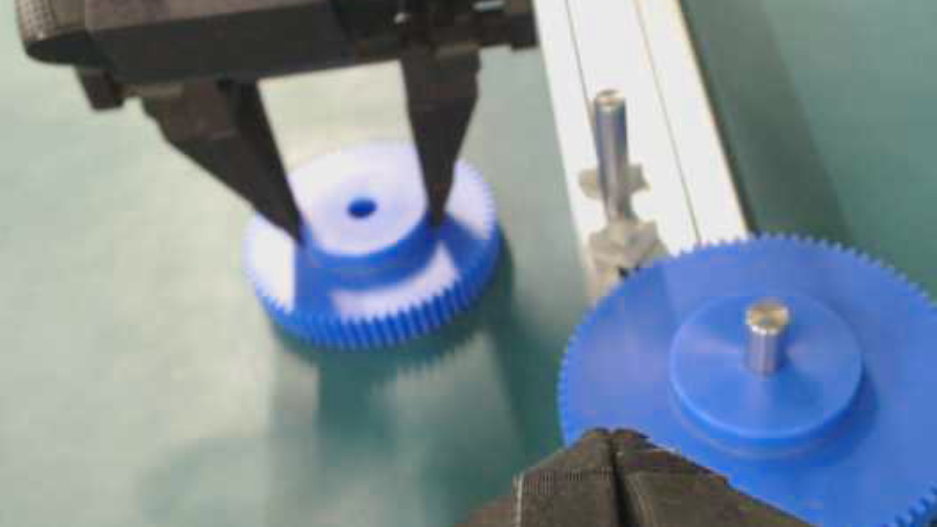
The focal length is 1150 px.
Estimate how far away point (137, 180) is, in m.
0.519
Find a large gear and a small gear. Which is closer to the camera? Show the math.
Large gear: at (854, 440), depth ≈ 32.2 cm
Small gear: at (377, 277), depth ≈ 44.0 cm
Comparison: 32.2 < 44.0
Closer to the camera: large gear
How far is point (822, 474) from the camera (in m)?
0.317
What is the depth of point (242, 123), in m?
0.371
